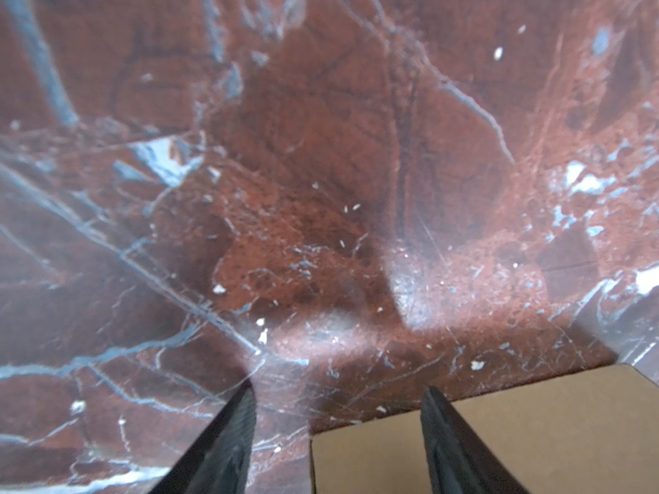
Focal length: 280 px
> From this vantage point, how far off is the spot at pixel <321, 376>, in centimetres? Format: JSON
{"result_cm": 9.9}
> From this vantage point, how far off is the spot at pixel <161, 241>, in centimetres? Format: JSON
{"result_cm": 6.9}
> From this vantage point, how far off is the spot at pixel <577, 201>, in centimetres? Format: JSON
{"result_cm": 8.4}
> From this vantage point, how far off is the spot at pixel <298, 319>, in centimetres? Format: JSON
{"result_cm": 8.6}
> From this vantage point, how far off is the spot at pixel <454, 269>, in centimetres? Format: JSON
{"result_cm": 8.8}
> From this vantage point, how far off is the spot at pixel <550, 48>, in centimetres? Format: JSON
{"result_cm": 6.4}
